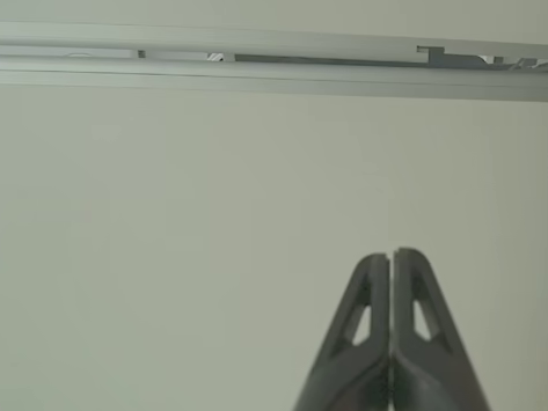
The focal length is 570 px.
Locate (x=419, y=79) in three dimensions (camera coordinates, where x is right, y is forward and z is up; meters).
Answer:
(0.186, 0.717, 0.163)

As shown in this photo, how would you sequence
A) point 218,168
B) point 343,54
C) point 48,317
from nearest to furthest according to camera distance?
point 343,54
point 218,168
point 48,317

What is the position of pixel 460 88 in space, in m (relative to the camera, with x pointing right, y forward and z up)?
(0.238, 0.708, 0.151)

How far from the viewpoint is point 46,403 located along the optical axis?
3.727 feet

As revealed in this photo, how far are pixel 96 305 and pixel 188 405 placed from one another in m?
0.249

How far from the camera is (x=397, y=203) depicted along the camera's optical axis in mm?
799

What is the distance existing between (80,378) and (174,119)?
1.781 ft

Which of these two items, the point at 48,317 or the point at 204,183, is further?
the point at 48,317

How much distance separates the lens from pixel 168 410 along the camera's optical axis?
3.567 ft

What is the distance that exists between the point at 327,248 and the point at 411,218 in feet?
0.454

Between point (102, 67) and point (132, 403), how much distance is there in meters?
0.617

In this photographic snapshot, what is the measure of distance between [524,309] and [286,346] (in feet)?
1.291

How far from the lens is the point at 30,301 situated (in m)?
1.027

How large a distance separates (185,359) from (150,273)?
0.585 ft

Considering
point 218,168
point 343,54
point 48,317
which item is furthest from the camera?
point 48,317

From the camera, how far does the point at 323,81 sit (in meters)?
0.748

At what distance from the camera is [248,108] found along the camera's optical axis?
790mm

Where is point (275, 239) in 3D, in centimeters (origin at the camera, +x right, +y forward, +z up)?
(0.3, 87.3, -5.1)

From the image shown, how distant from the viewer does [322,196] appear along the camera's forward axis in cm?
82.3

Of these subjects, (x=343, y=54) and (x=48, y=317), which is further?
(x=48, y=317)

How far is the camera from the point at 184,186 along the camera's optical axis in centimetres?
86.3

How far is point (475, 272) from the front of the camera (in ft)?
2.680
